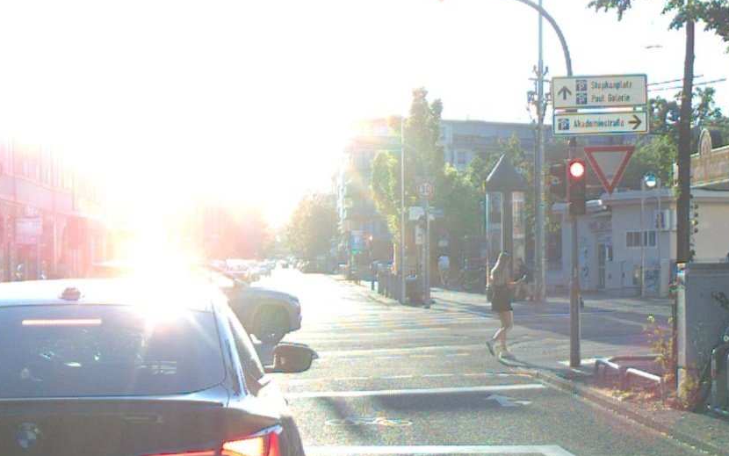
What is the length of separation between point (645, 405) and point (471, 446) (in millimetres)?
3768

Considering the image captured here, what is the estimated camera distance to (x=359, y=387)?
724 inches

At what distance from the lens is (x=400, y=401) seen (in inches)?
653

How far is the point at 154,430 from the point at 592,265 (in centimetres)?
6325

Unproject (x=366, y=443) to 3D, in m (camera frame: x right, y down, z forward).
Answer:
(0.02, 1.83, 12.68)

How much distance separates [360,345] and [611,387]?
10.6m

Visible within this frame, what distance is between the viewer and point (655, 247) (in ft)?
184

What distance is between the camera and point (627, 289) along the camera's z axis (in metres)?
56.9

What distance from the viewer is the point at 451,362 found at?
23.5 metres

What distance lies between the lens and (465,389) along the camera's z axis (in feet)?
59.8

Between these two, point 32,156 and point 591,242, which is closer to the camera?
point 32,156

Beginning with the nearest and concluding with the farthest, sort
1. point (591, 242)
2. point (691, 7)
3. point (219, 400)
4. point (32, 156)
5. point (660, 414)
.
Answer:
1. point (219, 400)
2. point (660, 414)
3. point (691, 7)
4. point (32, 156)
5. point (591, 242)

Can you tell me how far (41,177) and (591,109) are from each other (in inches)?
1773

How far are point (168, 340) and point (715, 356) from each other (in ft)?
33.1

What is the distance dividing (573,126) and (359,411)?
7.84 meters

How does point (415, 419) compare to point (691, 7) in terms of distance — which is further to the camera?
point (691, 7)

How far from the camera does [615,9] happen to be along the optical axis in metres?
16.0

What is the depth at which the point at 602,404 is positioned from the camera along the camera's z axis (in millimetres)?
16336

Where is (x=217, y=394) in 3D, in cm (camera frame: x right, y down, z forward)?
(-50, 55, 495)

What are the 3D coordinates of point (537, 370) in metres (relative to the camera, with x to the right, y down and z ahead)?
(2.64, 2.07, 21.45)

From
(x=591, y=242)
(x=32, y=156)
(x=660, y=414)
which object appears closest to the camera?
(x=660, y=414)

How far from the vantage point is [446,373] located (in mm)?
20825
